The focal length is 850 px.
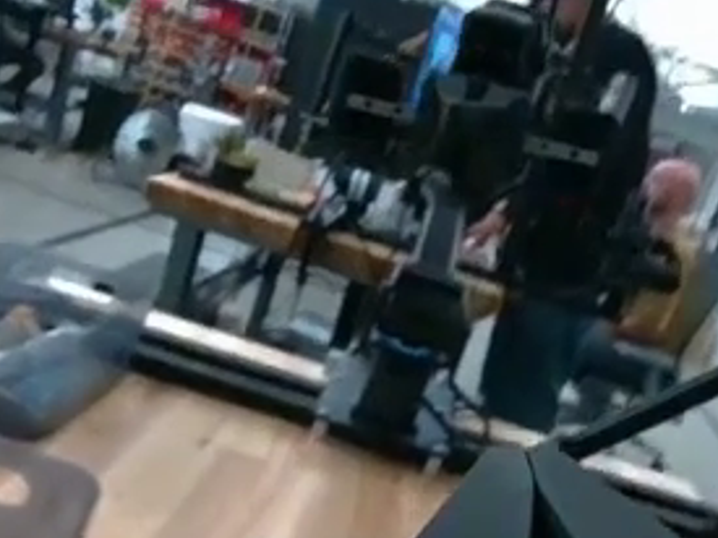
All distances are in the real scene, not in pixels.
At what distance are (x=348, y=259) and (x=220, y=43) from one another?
4.004m

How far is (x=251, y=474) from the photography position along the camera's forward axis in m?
0.663

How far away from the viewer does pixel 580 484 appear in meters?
0.087

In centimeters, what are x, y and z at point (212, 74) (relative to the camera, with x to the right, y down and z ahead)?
(-88.7, -119.9, 554.3)

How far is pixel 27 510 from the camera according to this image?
437mm

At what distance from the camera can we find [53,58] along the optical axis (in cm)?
571.9

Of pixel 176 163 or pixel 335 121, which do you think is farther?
pixel 176 163

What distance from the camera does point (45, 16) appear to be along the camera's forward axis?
5664 mm

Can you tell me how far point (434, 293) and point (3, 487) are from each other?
0.411 m

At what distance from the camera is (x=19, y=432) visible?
0.618 m

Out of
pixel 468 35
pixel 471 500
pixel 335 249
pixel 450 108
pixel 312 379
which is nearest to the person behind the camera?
pixel 471 500

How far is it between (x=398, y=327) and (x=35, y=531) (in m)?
0.390

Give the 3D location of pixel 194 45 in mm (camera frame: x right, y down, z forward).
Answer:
(-995, -1371, 5540)

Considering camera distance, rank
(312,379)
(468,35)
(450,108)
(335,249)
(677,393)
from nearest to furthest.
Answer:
1. (450,108)
2. (468,35)
3. (677,393)
4. (312,379)
5. (335,249)

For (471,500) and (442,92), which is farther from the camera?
(442,92)

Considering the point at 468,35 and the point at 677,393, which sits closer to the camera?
the point at 468,35

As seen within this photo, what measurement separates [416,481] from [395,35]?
10.723 ft

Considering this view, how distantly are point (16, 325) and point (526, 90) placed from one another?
0.437 meters

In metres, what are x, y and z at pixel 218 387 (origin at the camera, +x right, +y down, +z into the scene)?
(-0.127, 0.110, 0.792)

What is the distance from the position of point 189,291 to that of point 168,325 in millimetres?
1135

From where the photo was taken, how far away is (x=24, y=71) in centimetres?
574.7

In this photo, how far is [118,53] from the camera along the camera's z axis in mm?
5657

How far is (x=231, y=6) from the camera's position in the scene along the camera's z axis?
17.878 ft
